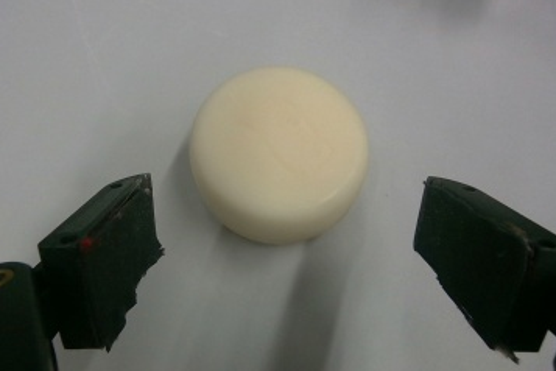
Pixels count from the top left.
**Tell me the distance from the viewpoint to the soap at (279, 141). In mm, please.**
118

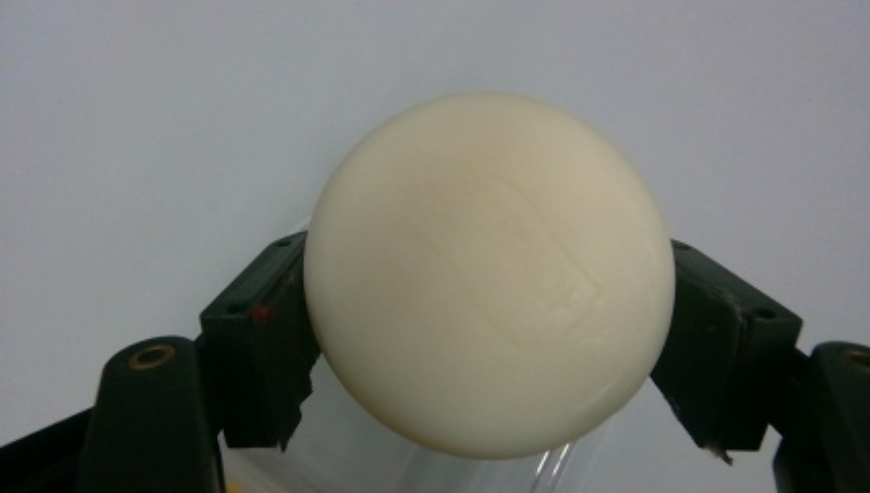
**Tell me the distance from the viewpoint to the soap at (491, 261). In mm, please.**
67

